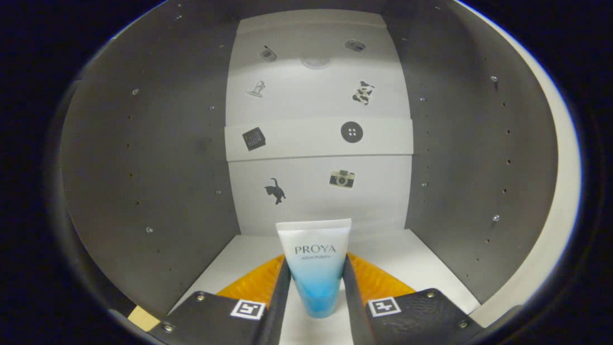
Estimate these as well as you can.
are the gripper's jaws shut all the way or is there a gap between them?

there's a gap between them, so the gripper isn't fully closed.

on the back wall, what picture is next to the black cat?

a picture of a camera is next to the black cat, over to its right.

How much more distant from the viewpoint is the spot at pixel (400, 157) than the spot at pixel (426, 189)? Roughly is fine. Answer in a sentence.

The additional distance from the camera to the spot at pixel (400, 157), beyond the spot at pixel (426, 189), is 2 inches.

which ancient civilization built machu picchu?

the inca

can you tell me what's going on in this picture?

a wide-angle view shows a gripper with orange fingers at a white and blue proya tube, inside a grey-sided space whose white back wall has little pictures like a cat, a camera and a button.

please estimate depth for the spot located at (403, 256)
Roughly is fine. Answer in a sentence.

From where the picture was taken, the spot located at (403, 256) is about 9 inches away.

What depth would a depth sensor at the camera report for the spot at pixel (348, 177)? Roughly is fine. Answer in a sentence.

Looking through the camera, the spot at pixel (348, 177) is about 13 inches away.

